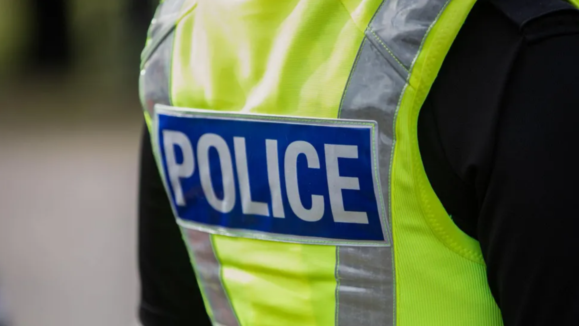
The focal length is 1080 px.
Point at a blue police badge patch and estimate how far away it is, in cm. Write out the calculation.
Location: (272, 176)
Opposite edges: (156, 153), (382, 197)
Span in pixels = √((382 - 156)² + (197 - 153)²) = 230 px
Physical span ≈ 27.0 cm
Distance from the camera = focal length × physical span / span in pixels = 1080 × 27.0 / 230 = 126.8 cm
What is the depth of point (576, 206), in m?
1.096
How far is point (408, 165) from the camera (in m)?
1.167
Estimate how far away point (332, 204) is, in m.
1.236
